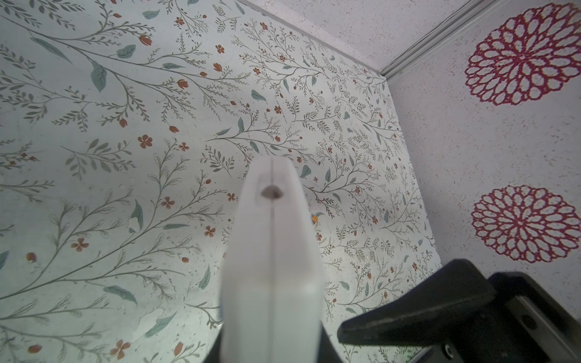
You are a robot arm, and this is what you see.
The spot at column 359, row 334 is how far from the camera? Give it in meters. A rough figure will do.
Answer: 0.11 m
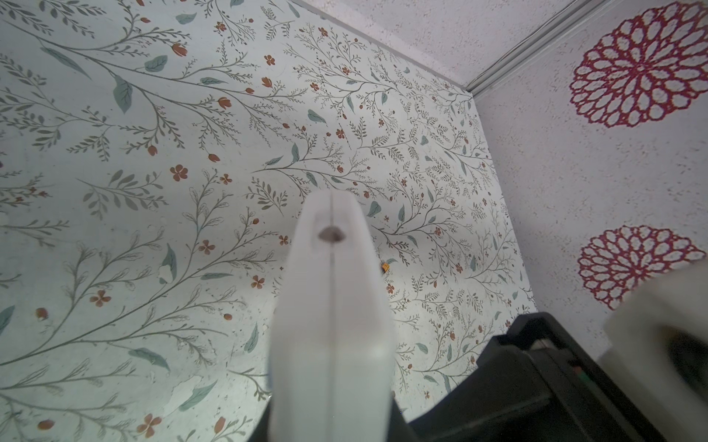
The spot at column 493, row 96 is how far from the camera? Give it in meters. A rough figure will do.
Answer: 0.72 m
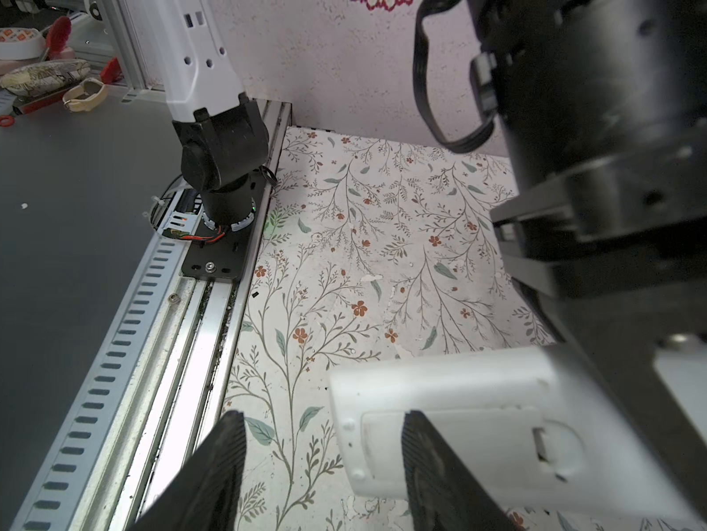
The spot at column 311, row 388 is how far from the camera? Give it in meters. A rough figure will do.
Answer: 0.30 m
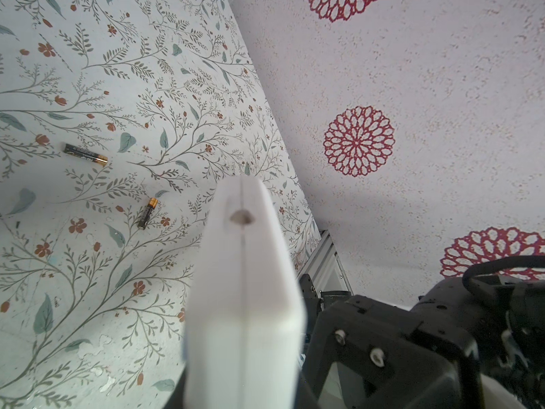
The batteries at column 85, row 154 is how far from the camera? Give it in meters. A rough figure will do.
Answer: 0.24 m
